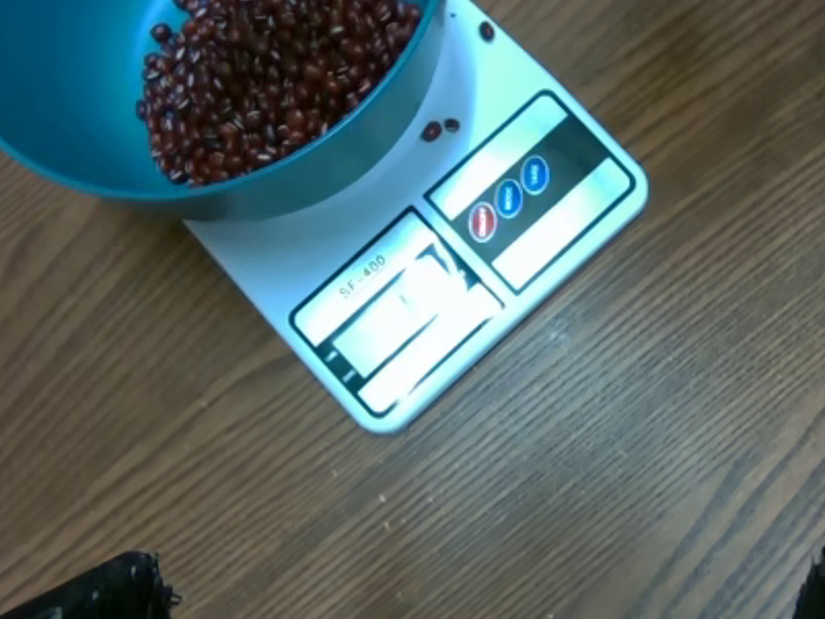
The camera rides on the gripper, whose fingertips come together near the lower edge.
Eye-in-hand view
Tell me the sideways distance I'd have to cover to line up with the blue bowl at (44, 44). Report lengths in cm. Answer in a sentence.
The lateral shift required before the jaws line up with the blue bowl is 16.0 centimetres to the left.
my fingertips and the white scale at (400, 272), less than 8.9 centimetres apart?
No.
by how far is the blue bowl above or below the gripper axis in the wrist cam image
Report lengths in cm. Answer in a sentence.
In the eye-in-hand camera, the up/down gap between the gripper's aim and the blue bowl is 6.8 centimetres up.
